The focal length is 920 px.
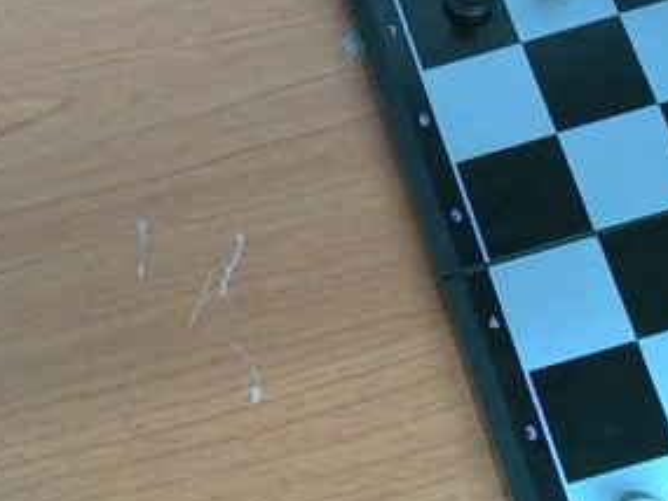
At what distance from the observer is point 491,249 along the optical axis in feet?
0.89

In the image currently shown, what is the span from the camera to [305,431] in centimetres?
27.5

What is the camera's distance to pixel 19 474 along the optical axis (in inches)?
10.83

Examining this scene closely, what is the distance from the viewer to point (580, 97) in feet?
0.92

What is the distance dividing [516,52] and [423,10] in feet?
0.11

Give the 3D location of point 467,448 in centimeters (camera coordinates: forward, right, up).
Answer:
(27.2, 3.9, -5.7)

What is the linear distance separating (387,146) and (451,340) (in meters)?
0.07

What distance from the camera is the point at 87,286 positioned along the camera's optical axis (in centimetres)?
28.9

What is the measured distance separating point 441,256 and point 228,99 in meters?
0.09

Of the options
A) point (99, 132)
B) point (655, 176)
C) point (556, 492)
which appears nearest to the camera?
point (556, 492)

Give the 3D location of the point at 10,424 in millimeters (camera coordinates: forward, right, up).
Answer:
(279, -100, -54)

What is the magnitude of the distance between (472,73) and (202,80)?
0.292ft

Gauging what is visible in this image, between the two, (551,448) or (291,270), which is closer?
(551,448)

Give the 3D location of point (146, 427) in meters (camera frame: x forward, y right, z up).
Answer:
(0.277, -0.057, -0.054)

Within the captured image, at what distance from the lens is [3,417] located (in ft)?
0.92

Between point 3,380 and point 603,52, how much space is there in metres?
0.21

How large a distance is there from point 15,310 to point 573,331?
0.17m

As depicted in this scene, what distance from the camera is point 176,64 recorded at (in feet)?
1.01

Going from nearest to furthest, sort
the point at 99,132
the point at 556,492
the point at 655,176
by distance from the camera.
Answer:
1. the point at 556,492
2. the point at 655,176
3. the point at 99,132

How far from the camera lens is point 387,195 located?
29.2cm

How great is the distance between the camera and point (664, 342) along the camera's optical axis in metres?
0.26

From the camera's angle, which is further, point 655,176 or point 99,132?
point 99,132
